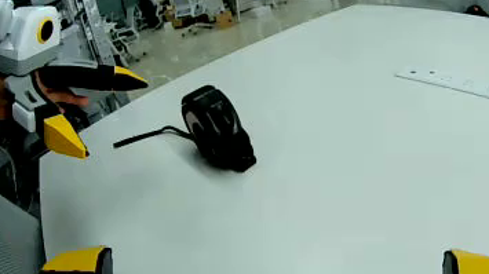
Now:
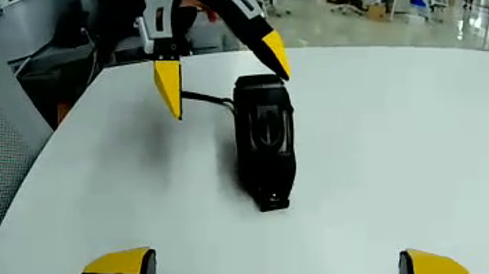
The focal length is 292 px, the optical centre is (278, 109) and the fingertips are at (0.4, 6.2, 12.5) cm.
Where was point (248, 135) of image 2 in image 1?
[212, 126]
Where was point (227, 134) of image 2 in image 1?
[187, 147]
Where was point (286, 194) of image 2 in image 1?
[251, 153]
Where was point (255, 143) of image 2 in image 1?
[218, 129]
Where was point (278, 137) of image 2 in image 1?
[231, 118]
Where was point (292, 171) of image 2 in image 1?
[247, 139]
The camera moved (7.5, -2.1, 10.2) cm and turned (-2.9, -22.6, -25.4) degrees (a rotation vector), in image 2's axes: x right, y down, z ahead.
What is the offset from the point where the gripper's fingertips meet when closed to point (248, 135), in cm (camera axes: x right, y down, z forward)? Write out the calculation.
In image 1: (212, 126)
Lens distortion: small
Without the rotation = (212, 126) rotated by (2.9, 22.6, 25.4) degrees = (327, 107)
Parallax in x = 327 − 248 = 79 px
Pixels from centre = 327 − 278 = 49 px
Depth = (focal length × move right − pixels from centre × move ahead) / parallax = (292 × 7.5 − 49 × 10.2) / 79 = (2190 − 499.8) / 79 = 1690.2 / 79 = 21.4 cm
Right of the camera = (x − centre x) × depth / focal length = (248 − 278) × 21.4 / 292 = -2.2 cm
Down from the camera = (y − centre y) × depth / focal length = (135 − 109) × 21.4 / 292 = 1.9 cm
Offset = (right, down, depth) − fingertips = (-2.2, 1.9, 21.4) − (0.4, 6.2, 12.5) = (-2.6, -4.3, 8.9) cm
Between the fingers? no
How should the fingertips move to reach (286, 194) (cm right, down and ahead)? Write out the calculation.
In image 1: (251, 153)
Lens distortion: small
Without the rotation = (251, 153) rotated by (2.9, 22.6, 25.4) degrees = (351, 149)
Parallax in x = 351 − 286 = 65 px
Pixels from centre = 351 − 278 = 73 px
Depth = (focal length × move right − pixels from centre × move ahead) / parallax = (292 × 7.5 − 73 × 10.2) / 65 = (2190 − 744.6) / 65 = 1445.4 / 65 = 22.2 cm
Right of the camera ≈ 0.6 cm
Down from the camera ≈ 6.7 cm
Offset = (right, down, depth) − fingertips = (0.6, 6.7, 22.2) − (0.4, 6.2, 12.5) = (0.2, 0.5, 9.7) cm
Between the fingers? no
